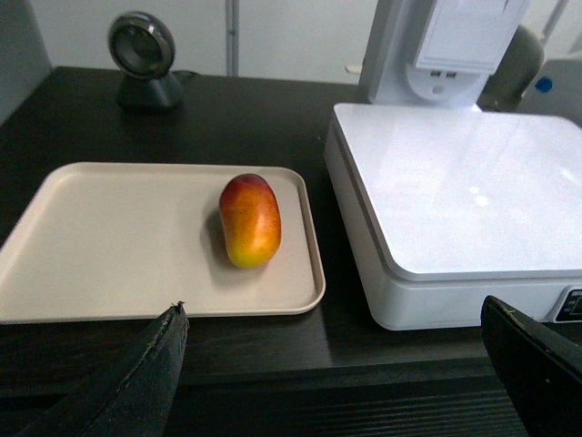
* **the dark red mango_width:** 5.7 centimetres.
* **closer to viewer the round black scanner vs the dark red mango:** The dark red mango.
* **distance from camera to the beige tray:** 38.1 centimetres.
